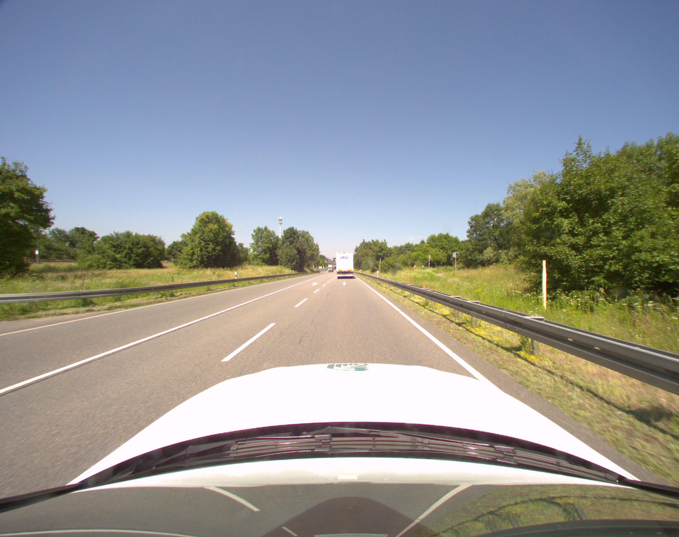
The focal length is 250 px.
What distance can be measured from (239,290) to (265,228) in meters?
64.8

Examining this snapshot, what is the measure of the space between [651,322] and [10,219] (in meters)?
32.9

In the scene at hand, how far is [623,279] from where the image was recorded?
807cm

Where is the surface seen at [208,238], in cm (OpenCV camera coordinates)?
(-2246, -467, 4196)

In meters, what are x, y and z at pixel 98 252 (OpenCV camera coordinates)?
(-52.25, -3.04, 54.03)

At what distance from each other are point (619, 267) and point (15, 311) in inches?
751

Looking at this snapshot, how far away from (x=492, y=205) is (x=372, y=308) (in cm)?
4109

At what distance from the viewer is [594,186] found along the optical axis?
8.32 m

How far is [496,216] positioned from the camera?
40.7 meters

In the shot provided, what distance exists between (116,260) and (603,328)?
3075 inches

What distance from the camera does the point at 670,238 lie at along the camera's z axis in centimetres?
568

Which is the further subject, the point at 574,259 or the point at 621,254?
the point at 574,259

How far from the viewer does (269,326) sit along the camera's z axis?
6.68 meters

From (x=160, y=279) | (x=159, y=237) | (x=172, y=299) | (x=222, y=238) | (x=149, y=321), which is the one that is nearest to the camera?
(x=149, y=321)

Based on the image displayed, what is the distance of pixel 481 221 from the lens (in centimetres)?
4192

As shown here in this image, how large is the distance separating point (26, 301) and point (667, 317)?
17.2m

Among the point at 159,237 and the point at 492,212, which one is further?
the point at 159,237

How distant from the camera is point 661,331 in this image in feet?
15.7

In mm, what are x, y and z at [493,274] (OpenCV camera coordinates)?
(14003, 709, 23891)

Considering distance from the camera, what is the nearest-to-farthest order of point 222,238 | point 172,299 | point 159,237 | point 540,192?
point 540,192 → point 172,299 → point 222,238 → point 159,237

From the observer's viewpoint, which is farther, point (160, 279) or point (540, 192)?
point (160, 279)

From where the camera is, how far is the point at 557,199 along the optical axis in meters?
9.75

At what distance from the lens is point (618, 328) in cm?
543
